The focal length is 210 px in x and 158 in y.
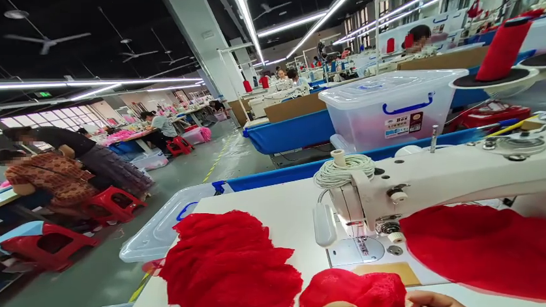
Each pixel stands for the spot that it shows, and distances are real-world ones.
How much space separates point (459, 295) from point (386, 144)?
0.795 m

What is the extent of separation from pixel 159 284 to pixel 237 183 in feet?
1.796

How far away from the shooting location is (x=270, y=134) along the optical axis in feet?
6.020

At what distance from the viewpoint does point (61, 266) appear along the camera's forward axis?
1934mm

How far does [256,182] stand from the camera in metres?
0.880

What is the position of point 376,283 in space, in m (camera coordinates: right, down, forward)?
(0.129, 0.213, 0.218)

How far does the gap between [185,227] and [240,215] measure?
0.113 meters

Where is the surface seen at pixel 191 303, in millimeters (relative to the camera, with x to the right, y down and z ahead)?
(-134, 319, 285)

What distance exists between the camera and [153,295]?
35.0 centimetres

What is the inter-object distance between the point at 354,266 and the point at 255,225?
213 mm

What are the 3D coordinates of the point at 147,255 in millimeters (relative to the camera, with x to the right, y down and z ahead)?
(-451, 484, 683)

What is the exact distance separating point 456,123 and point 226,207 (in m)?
2.232

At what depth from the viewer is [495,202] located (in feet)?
1.239

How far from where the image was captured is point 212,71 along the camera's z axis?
21.039ft

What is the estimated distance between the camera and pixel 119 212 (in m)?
2.468

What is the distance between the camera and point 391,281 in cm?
21.4

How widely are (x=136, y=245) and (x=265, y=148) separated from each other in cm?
128.1

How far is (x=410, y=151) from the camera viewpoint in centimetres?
32.2
